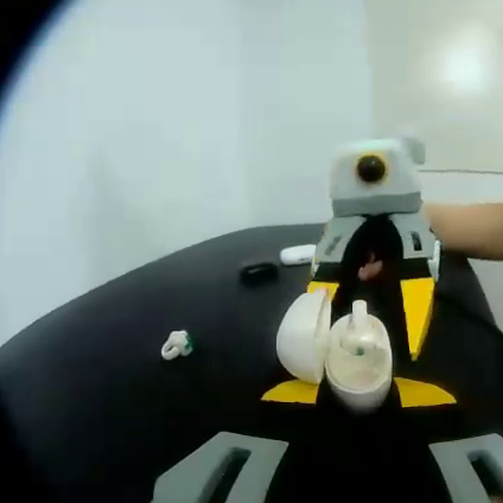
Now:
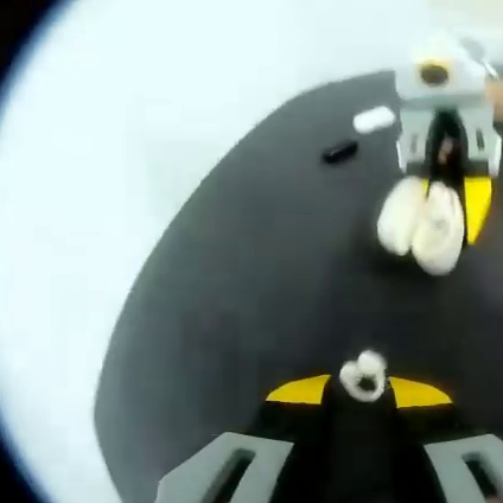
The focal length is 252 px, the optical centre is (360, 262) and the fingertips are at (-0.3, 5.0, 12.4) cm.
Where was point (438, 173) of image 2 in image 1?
[360, 290]
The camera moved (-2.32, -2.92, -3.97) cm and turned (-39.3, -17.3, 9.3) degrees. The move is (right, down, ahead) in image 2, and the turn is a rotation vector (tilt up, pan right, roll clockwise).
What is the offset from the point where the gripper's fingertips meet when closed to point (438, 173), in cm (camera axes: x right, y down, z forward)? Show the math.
Match in image 1: (360, 290)
Lens distortion: too large to triangulate
Depth by eye ≈ 20.7 cm
Right of the camera ≈ 7.0 cm
Down from the camera ≈ -7.9 cm
Offset = (right, down, depth) - fingertips = (7.0, -7.9, 20.7) - (-0.3, 5.0, 12.4) = (7.3, -12.9, 8.3) cm
Between the fingers? no
